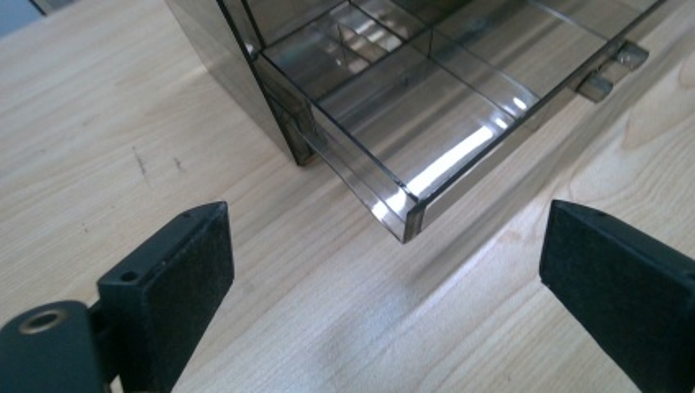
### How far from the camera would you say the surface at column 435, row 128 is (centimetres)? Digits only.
20.0

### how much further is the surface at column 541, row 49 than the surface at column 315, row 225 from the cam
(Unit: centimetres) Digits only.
3.9

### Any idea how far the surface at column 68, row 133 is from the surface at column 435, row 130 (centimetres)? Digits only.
25.8

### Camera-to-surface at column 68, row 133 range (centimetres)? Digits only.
25.5

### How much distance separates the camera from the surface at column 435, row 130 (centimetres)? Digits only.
20.0

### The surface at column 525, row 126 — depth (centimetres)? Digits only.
13.2

